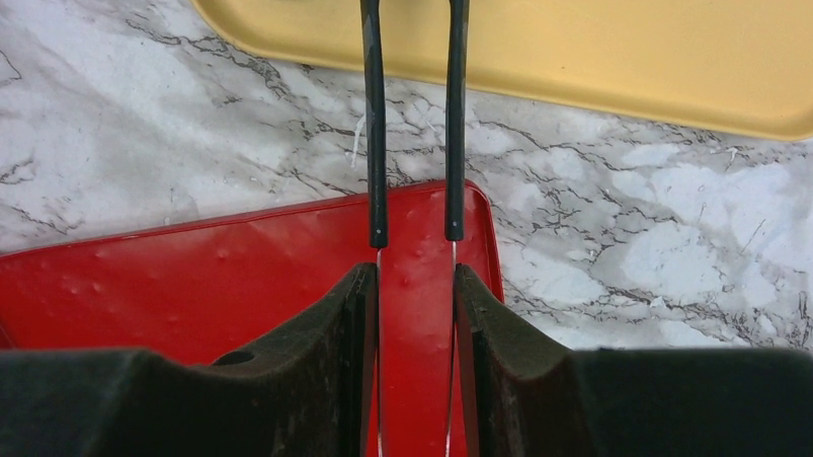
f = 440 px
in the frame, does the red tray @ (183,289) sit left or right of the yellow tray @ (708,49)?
left
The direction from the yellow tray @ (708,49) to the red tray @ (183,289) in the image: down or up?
down
